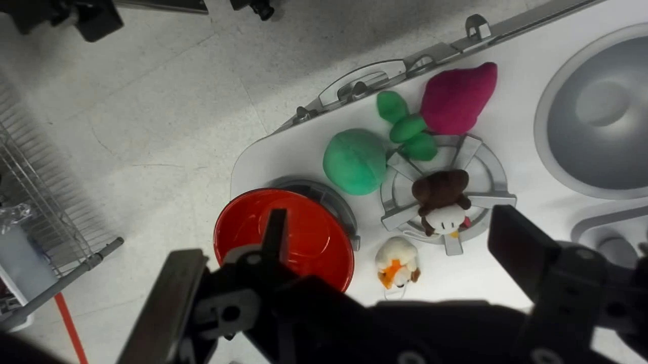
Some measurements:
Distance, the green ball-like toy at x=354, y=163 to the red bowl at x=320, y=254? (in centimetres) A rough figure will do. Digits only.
14
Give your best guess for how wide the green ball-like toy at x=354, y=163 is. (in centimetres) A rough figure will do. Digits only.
7
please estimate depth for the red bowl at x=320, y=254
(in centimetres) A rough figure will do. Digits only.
46
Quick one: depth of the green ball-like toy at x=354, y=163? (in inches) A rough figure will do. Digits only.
15
